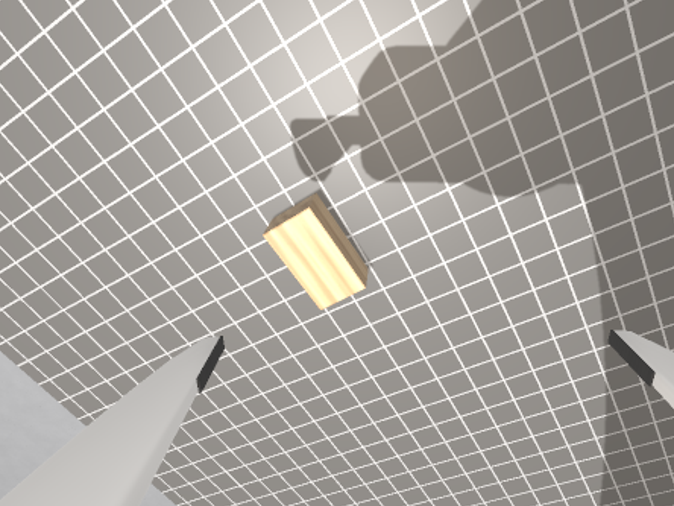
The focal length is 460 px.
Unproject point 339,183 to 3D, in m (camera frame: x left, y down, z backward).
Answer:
(-0.002, -0.031, -0.215)

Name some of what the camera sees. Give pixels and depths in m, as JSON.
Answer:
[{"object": "block", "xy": [318, 253], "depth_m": 0.210}]

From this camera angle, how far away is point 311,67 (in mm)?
195

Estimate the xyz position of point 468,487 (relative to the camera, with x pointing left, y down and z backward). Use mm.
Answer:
(-90, 159, -298)

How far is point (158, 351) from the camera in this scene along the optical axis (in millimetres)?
275

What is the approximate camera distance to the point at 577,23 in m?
0.17

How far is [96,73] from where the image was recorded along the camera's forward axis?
0.681 feet

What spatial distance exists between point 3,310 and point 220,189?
158 mm

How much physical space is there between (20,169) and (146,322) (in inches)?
3.76

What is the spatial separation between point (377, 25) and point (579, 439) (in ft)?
0.84

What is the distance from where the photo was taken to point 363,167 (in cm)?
21.0

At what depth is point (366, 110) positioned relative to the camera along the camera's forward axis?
7.84 inches

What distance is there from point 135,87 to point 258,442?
0.22 metres

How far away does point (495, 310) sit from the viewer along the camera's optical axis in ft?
0.77

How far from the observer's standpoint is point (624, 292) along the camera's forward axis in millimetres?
220
